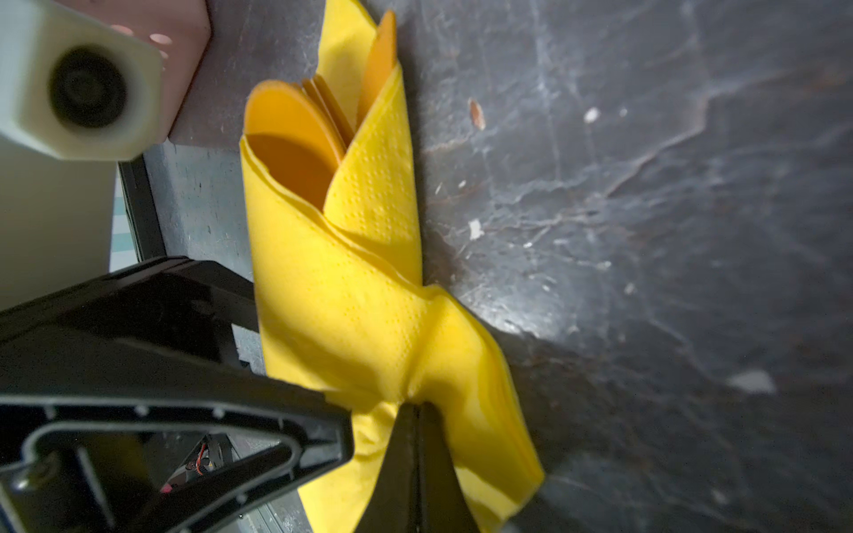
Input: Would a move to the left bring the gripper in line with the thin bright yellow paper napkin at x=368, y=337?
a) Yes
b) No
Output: a) Yes
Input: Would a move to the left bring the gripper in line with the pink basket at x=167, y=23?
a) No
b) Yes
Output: b) Yes
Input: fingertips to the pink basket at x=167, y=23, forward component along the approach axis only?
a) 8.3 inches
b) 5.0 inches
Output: b) 5.0 inches
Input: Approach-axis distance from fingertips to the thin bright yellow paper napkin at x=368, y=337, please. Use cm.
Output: 0.5 centimetres
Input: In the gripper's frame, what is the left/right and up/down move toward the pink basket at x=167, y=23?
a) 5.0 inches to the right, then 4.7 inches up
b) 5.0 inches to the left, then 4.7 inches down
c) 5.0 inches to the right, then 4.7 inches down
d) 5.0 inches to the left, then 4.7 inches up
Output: d) 5.0 inches to the left, then 4.7 inches up
